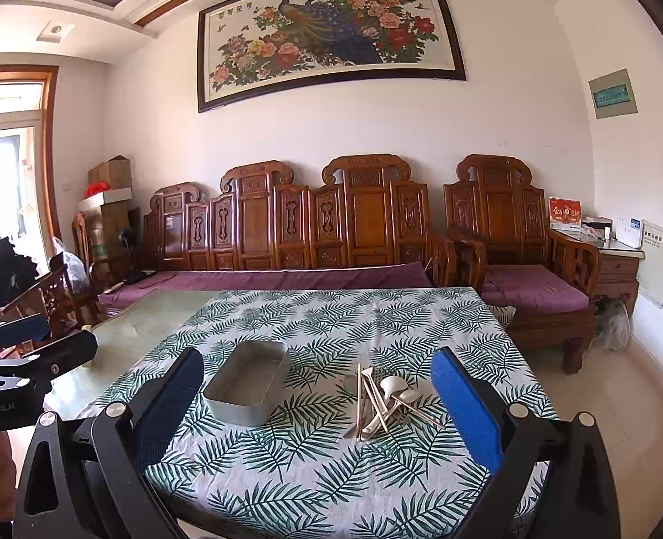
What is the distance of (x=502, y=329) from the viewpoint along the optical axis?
0.644 m

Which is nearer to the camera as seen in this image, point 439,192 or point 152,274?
point 439,192

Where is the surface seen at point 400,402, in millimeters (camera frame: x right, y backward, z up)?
(123, -442, -232)

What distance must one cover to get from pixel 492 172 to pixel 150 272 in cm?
243.2

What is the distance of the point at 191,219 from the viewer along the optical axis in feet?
5.961

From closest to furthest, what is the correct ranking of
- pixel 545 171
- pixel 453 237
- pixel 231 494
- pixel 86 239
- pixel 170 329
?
pixel 231 494
pixel 170 329
pixel 453 237
pixel 545 171
pixel 86 239

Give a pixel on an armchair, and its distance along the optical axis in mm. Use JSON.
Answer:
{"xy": [528, 275], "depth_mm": 1198}

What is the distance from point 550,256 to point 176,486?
6.248 feet

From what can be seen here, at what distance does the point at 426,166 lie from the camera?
152.4 centimetres

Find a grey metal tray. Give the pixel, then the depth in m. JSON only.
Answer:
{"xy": [248, 382], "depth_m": 0.539}

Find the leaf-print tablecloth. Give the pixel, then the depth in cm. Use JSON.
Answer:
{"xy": [310, 462], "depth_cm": 35.1}

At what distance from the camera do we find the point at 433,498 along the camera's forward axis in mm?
265

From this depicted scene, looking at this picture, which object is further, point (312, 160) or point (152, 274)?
point (152, 274)

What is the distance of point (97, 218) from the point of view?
1.562m

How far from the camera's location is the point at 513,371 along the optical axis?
0.482m

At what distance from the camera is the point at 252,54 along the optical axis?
144.7 centimetres

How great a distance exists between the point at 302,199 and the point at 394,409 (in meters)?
1.416

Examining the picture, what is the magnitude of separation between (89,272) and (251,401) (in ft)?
6.132

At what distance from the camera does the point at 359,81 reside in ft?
4.721

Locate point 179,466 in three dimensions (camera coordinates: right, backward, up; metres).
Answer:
(-0.239, -0.318, -0.317)
